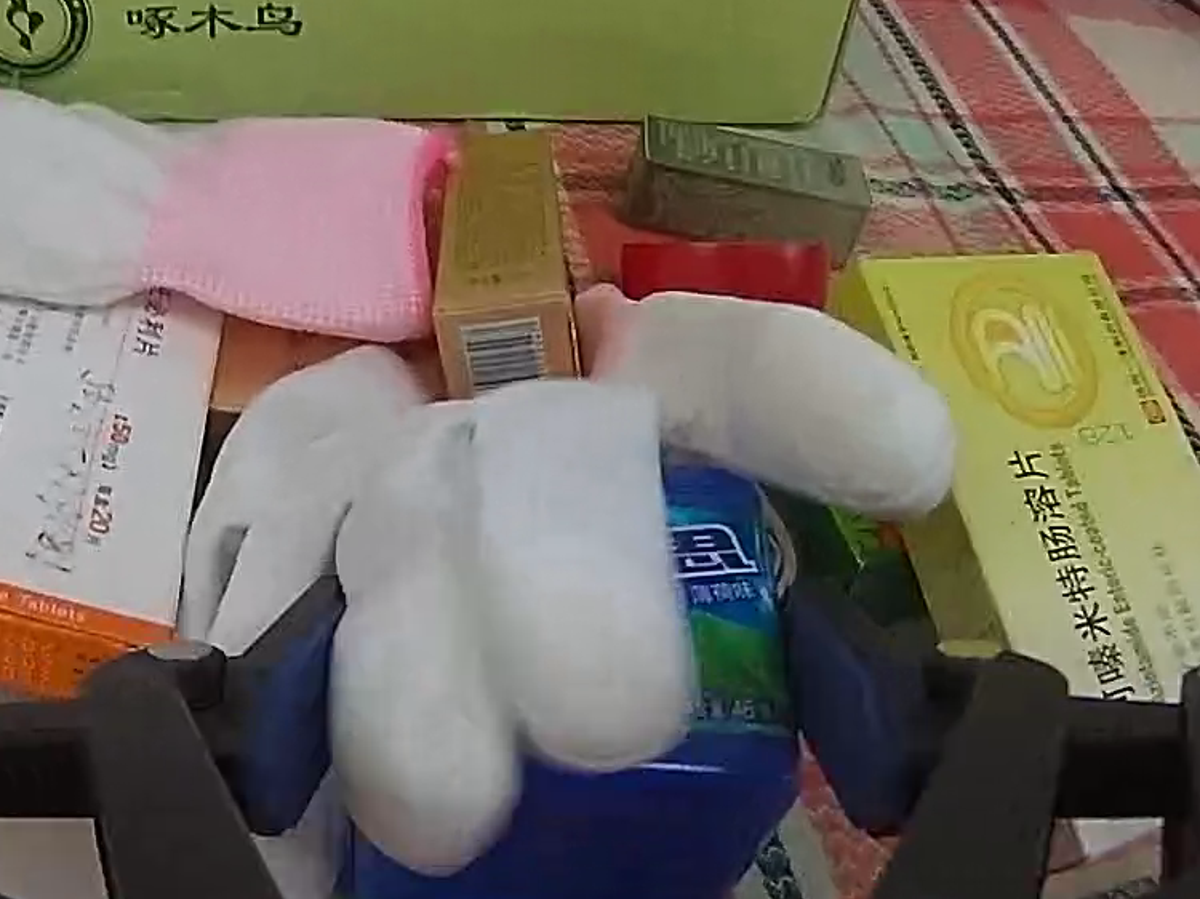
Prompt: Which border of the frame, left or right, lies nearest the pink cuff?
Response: left

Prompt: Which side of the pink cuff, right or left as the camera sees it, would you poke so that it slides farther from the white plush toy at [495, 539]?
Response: right

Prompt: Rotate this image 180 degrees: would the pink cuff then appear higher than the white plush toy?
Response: no

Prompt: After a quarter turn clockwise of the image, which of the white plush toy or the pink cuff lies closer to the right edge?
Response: the pink cuff

